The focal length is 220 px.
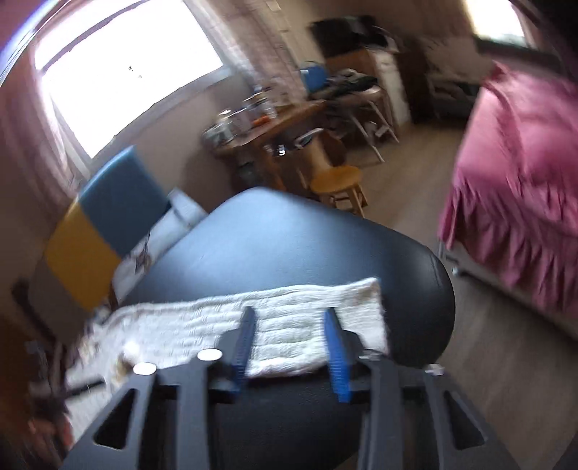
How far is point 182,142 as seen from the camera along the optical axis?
111.0 cm

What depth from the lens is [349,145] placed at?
5.336ft

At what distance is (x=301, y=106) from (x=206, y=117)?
58.8cm

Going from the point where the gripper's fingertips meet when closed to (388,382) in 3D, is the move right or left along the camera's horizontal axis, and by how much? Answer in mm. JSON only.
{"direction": "right", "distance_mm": 32}

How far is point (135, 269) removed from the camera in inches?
29.39

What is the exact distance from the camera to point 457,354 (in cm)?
48.3

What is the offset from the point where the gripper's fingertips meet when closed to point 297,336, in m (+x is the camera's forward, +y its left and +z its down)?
(0.087, -0.009, 0.049)

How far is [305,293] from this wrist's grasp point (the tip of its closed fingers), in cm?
12.1

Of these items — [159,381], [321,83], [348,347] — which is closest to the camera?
[159,381]

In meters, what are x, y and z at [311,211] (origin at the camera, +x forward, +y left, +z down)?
(0.354, -0.038, -0.067)

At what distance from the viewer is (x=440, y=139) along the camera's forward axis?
126.4 cm

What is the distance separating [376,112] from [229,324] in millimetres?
1632

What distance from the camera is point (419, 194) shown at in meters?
1.029

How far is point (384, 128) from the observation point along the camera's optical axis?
4.360 feet

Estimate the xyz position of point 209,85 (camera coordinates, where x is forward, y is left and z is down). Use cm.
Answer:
(106.3, 49.9, -106.7)

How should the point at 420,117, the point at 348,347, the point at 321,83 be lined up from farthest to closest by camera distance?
the point at 420,117, the point at 321,83, the point at 348,347

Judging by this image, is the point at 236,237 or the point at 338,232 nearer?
the point at 338,232

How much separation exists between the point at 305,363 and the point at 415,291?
130mm

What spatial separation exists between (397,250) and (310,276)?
10.9 cm

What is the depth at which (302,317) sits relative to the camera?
9.01 inches

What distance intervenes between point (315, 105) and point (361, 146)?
808 mm

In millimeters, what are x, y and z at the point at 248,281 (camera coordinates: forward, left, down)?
(308, 55, 41)

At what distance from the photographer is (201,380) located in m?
0.061

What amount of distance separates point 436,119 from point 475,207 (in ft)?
6.135

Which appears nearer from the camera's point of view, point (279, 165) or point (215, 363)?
point (215, 363)

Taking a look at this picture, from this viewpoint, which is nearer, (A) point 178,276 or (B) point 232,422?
(B) point 232,422

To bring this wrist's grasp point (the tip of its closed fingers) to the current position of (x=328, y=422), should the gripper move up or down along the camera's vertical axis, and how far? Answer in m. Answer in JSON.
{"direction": "down", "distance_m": 0.110}
